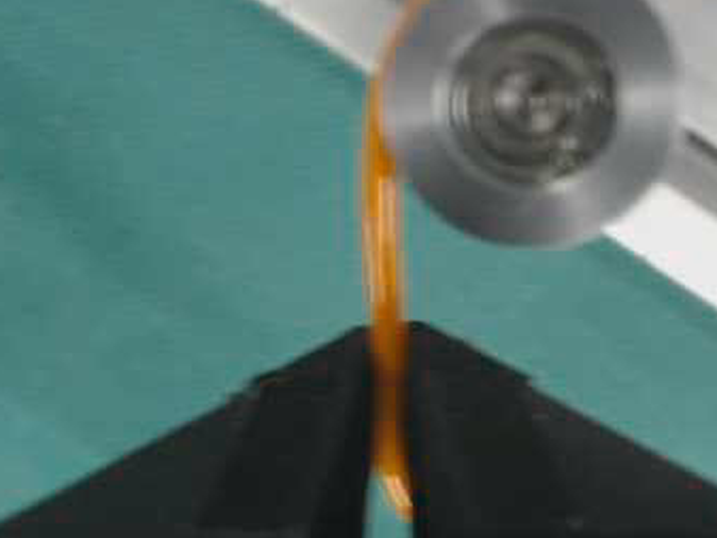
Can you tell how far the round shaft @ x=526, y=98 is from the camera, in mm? about 144 millimeters
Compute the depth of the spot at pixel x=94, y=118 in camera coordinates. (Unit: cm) about 21.6 centimeters
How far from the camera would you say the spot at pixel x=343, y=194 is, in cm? about 21.5 centimeters
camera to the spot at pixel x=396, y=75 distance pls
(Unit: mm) about 144 millimeters
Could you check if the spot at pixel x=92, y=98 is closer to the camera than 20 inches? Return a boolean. true
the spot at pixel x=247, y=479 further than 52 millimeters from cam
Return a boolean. true
